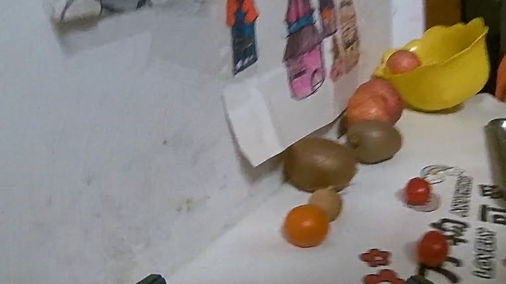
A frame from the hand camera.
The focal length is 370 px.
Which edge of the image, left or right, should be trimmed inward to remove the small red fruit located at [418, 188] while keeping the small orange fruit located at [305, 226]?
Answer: Right.
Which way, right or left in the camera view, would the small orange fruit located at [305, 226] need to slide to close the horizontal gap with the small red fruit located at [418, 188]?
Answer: Right.
